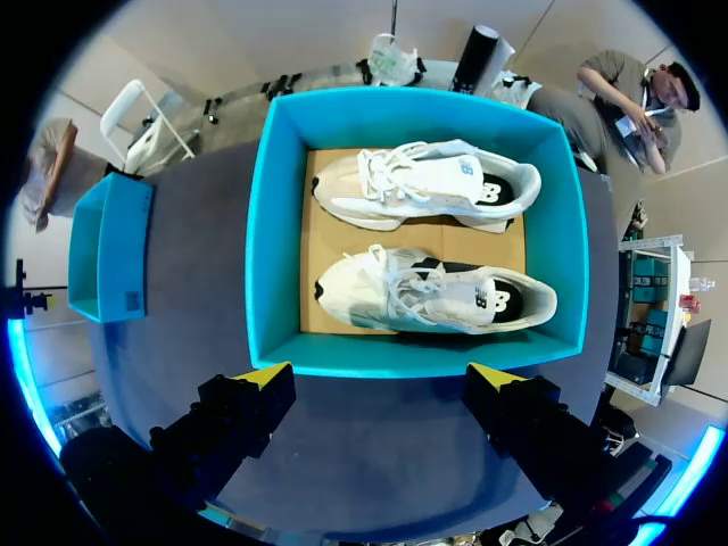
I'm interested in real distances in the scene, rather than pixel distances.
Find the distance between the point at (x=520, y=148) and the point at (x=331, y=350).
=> roughly 39.4 cm
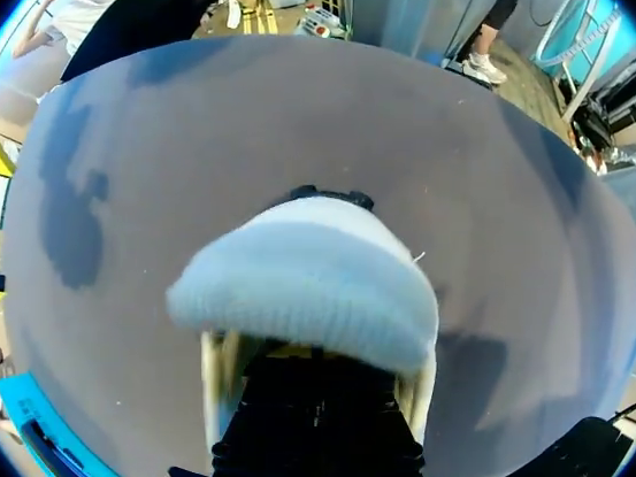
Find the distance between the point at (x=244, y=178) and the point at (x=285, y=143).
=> roughly 3.7 cm
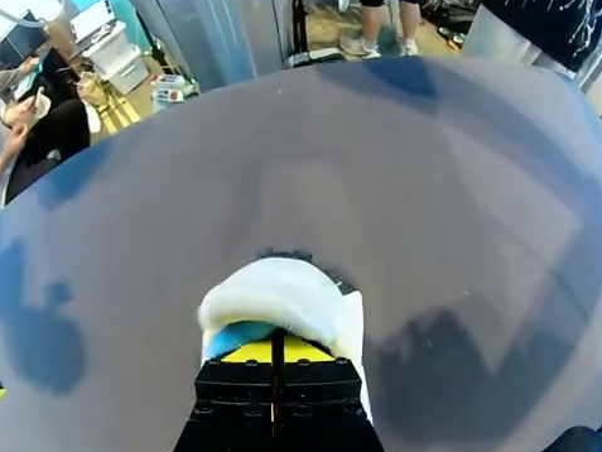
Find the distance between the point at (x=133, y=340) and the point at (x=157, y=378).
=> roughly 4.1 cm
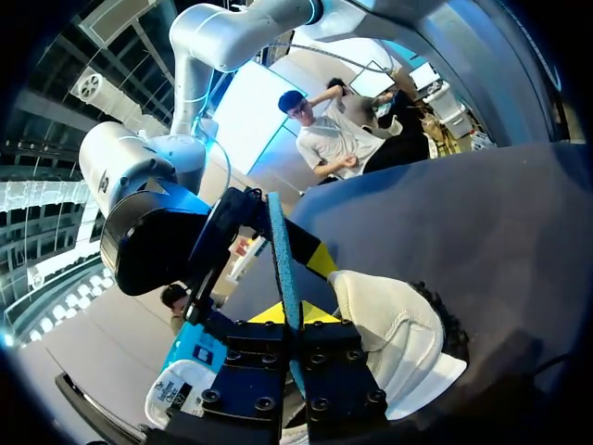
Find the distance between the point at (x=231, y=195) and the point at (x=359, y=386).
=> roughly 13.4 cm
